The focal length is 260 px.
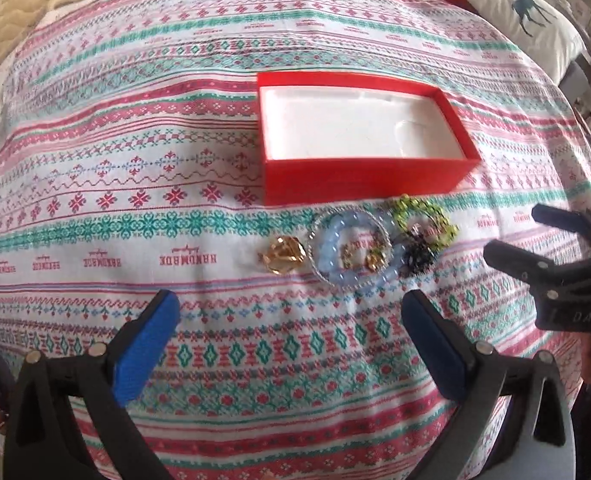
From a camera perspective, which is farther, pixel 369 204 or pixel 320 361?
pixel 369 204

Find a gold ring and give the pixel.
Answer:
(284, 255)

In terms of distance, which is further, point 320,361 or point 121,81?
point 121,81

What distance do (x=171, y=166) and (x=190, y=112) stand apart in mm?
65

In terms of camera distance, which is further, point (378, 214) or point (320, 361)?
point (378, 214)

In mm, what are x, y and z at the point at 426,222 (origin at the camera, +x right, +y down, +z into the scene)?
(114, -14, 211)

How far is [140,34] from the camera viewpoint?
9.33 inches

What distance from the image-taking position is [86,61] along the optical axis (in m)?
0.220

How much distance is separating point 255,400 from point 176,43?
35.9 cm

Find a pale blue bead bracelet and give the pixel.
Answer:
[334,274]

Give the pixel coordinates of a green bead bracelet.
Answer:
(423, 210)

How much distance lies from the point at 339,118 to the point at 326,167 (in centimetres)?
6.3

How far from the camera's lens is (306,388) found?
14.9cm

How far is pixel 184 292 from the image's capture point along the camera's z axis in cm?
16.4

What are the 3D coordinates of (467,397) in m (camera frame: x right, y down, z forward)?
(0.044, 0.042, 0.049)

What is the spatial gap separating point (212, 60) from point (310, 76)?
0.398 ft

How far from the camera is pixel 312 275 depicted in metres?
0.189

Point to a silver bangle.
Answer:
[375, 224]

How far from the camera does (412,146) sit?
19.7cm

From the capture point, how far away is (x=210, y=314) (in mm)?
164

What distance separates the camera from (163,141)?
187mm

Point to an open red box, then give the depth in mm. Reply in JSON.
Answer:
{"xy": [360, 177], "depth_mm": 176}
